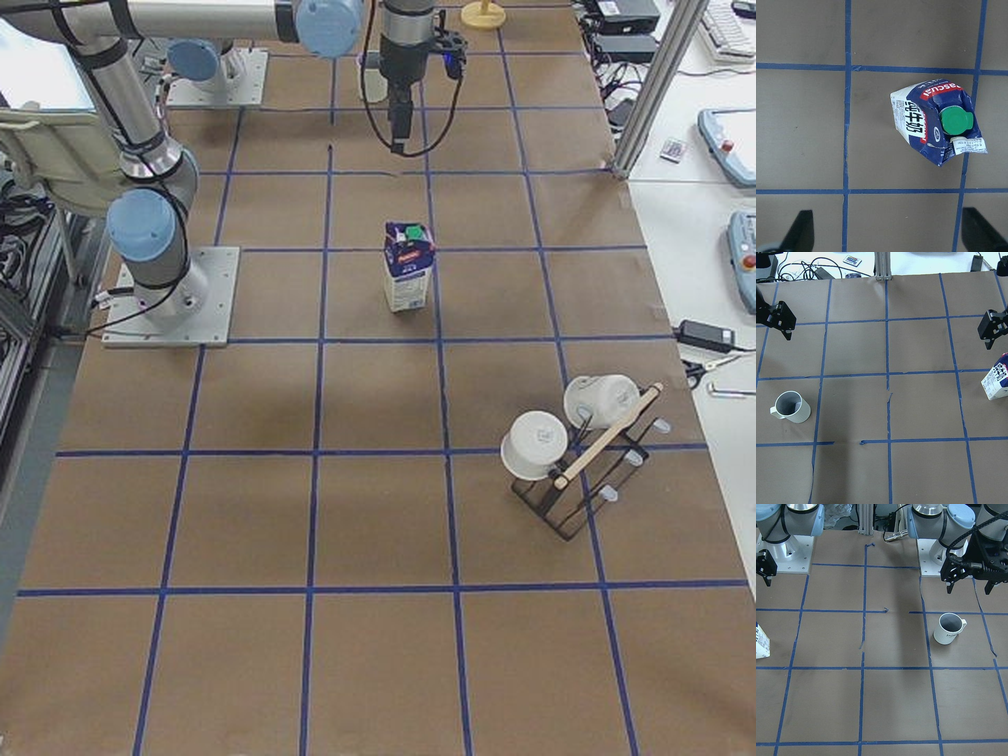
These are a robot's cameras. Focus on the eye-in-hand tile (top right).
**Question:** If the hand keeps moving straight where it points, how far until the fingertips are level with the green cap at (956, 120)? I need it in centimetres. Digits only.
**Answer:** 11.2

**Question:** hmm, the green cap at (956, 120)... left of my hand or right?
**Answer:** right

